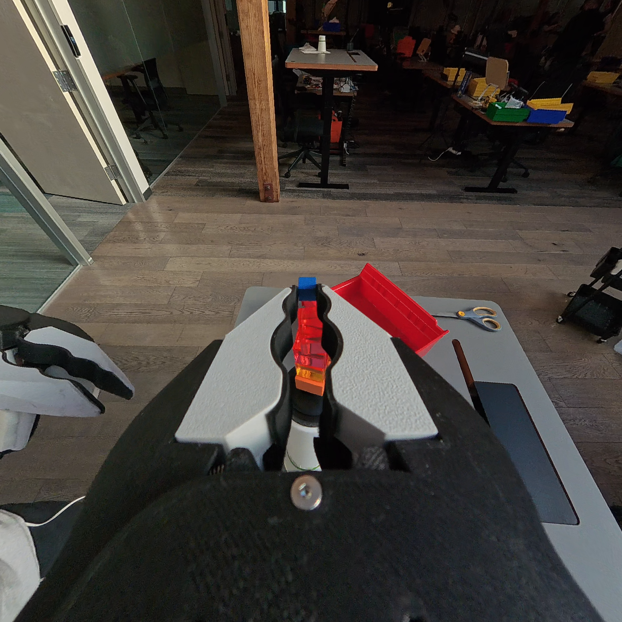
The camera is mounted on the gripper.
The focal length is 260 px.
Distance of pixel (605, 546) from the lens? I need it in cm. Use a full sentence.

The camera is separated from pixel (605, 546) by 43 centimeters.

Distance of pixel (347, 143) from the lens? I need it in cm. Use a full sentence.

The camera is separated from pixel (347, 143) by 384 centimeters.

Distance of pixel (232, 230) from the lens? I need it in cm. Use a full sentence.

The camera is separated from pixel (232, 230) by 232 centimeters.

